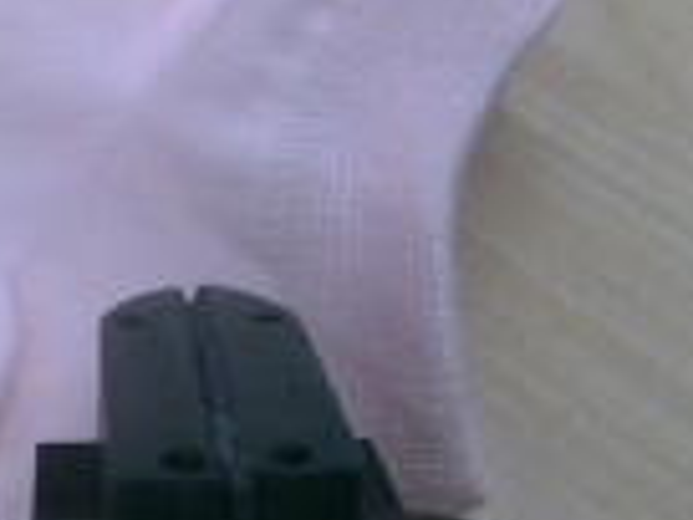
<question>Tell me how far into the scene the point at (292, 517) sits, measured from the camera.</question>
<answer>3.0 in</answer>
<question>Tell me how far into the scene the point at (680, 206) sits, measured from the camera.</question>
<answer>5.7 in</answer>
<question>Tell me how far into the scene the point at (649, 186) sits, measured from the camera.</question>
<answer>5.7 in</answer>
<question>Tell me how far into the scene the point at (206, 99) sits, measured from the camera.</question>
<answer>4.8 in</answer>
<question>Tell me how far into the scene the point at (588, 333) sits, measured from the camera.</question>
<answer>5.2 in</answer>
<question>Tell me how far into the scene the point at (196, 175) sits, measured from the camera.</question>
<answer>4.5 in</answer>
